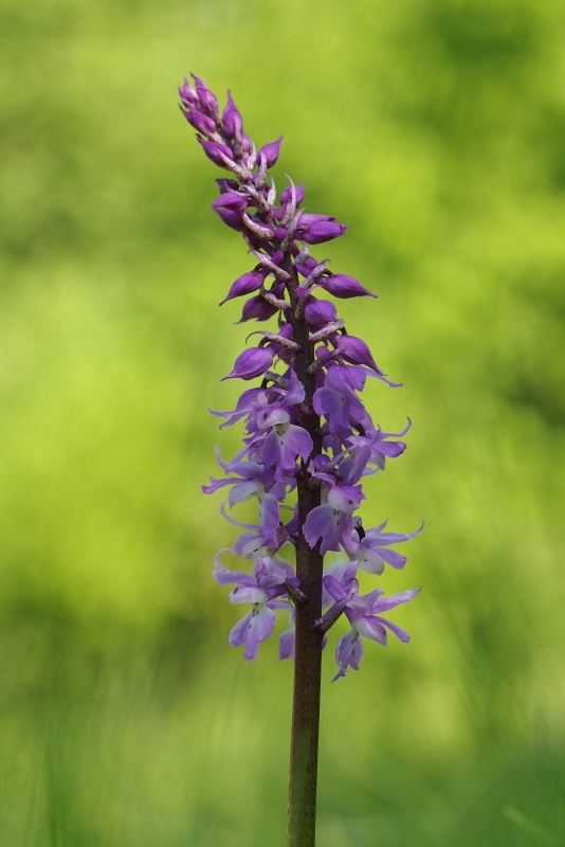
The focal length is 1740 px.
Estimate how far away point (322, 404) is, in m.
0.339
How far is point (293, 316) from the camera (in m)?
0.347
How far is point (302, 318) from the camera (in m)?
0.347
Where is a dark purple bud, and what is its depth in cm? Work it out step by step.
Location: (344, 286)
Edge pixels: (319, 280), (376, 295)
Size in pixels = √((376 - 319)² + (295 - 280)²) = 59 px
Physical size ≈ 1.2 cm
Depth = focal length · physical size / size in pixels = 1740 · 1.2 / 59 = 35.4 cm
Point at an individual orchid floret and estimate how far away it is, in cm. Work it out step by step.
Location: (365, 620)
Edge pixels: (334, 681), (380, 589)
Size in pixels = √((380 - 334)² + (681 - 589)²) = 103 px
Physical size ≈ 2.1 cm
Depth = focal length · physical size / size in pixels = 1740 · 2.1 / 103 = 35.5 cm
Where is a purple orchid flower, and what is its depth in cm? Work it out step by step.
Location: (293, 409)
Edge pixels: (230, 95), (340, 676)
Size in pixels = √((340 - 230)² + (676 - 95)²) = 591 px
Physical size ≈ 11.9 cm
Depth = focal length · physical size / size in pixels = 1740 · 11.9 / 591 = 35.0 cm
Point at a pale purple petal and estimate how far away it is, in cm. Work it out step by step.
Location: (348, 652)
Edge pixels: (334, 681), (354, 631)
Size in pixels = √((354 - 334)² + (681 - 631)²) = 54 px
Physical size ≈ 1.1 cm
Depth = focal length · physical size / size in pixels = 1740 · 1.1 / 54 = 35.4 cm
